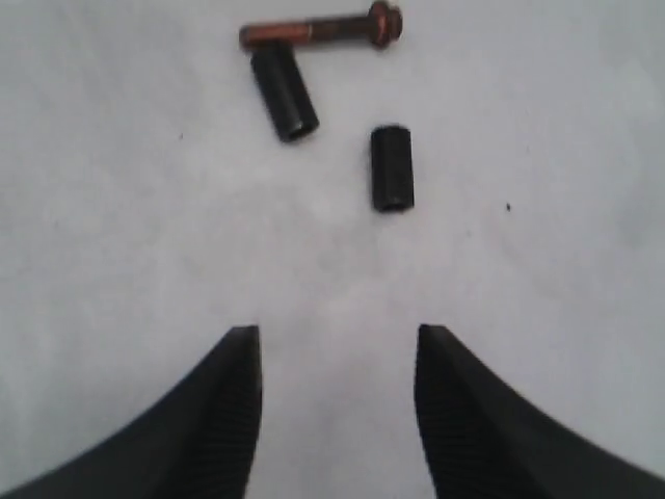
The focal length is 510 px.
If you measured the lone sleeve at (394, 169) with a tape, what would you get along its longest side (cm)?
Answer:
3.8cm
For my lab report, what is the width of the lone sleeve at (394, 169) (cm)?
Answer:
1.8cm
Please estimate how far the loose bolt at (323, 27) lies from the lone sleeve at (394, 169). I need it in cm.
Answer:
6.9cm
